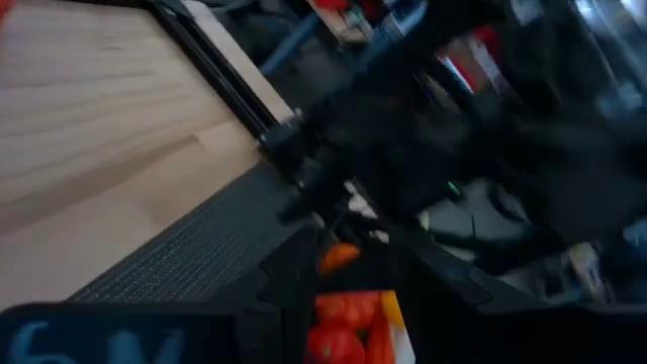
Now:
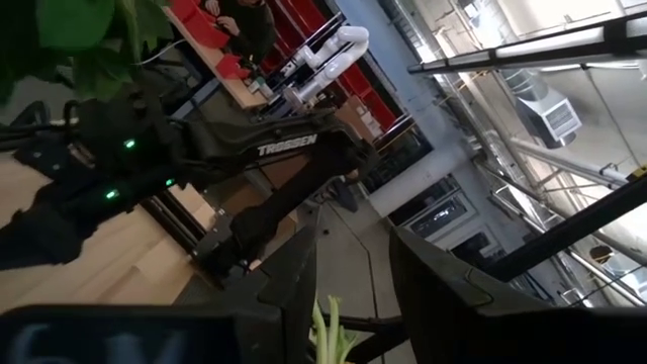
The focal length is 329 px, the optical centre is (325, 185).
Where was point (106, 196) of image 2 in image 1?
moved
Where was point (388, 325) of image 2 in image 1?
[493, 246]
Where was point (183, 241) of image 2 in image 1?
[251, 125]
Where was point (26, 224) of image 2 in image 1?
moved
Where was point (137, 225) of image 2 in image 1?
[203, 100]
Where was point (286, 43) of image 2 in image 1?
out of view
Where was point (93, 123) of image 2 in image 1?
moved
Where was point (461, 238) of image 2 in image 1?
hidden
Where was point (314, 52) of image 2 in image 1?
out of view
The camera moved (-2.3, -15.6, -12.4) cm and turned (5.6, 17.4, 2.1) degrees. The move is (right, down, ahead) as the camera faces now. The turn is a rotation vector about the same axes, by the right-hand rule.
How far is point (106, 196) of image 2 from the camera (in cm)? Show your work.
In image 1: it moved, so can't triangulate
Depth ~ 34.1 cm
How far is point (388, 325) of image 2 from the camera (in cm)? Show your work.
In image 1: (493, 246)
Lens distortion: small
Without the rotation = (493, 246) rotated by (-5.6, -17.4, -2.1) degrees = (385, 268)
Disparity in y = 268 - 325 = -57 px
Pixels from centre = 268 - 185 = 83 px
Depth = (focal length * move down - pixels from centre * move ahead) / disparity = (329 * (-15.6) - 83 * (-12.4)) / (-57) = (-5132.4 - (-1029.2)) / (-57) = -4103.2 / (-57) = 72.0 cm
